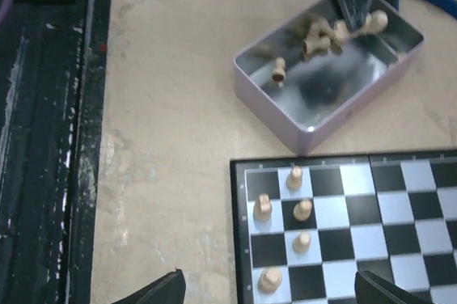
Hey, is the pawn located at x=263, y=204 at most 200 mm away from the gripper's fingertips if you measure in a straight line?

Yes

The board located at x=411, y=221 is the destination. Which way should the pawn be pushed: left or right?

Right

